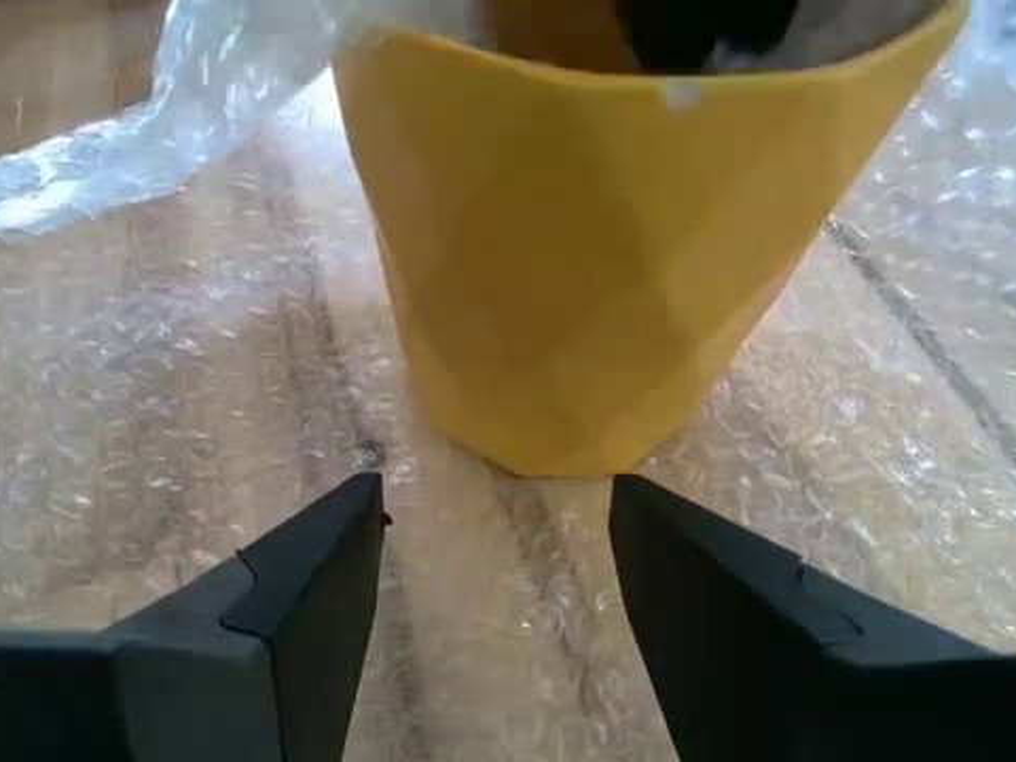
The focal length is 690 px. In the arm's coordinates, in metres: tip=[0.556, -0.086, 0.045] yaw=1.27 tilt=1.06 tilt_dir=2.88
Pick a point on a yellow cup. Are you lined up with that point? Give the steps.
Yellow cup: pixel (602, 204)
Spot straight below the gripper: (500, 598)
Offset right in the image ≈ 0.014 m
Offset up in the image ≈ 0.016 m
Image right, in the arm's axes = (cos(yaw), sin(yaw)) = (cos(1.27), sin(1.27)) = (0.296, 0.955)
Image up, in the arm's axes = (-sin(yaw), cos(yaw)) = (-0.955, 0.296)
Move = offset right × image right + offset up × image up = 0.014 × (0.296, 0.955) + 0.016 × (-0.955, 0.296) = (-0.011, 0.018) m
Target = tip + move = (0.556, -0.086) + (-0.011, 0.018) = (0.545, -0.068) m
Distance to move = √((-0.011)² + 0.018²) = 0.021 m
Lined up (within 0.02 m)? 0.021 ≥ 0.02, so no
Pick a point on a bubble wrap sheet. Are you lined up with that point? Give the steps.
Bubble wrap sheet: pixel (87, 379)
Spot straight below the gripper: (500, 598)
Offset right in the image ≈ -0.100 m
Offset up in the image ≈ 0.057 m
Image right, in the arm's axes = (cos(yaw), sin(yaw)) = (cos(1.27), sin(1.27)) = (0.296, 0.955)
Image up, in the arm's axes = (-sin(yaw), cos(yaw)) = (-0.955, 0.296)
Move = offset right × image right + offset up × image up = -0.100 × (0.296, 0.955) + 0.057 × (-0.955, 0.296) = (-0.084, -0.079) m
Target = tip + move = (0.556, -0.086) + (-0.084, -0.079) = (0.472, -0.165) m
Distance to move = √((-0.084)² + (-0.079)²) = 0.115 m
Lined up (within 0.02 m)? 0.115 ≥ 0.02, so no
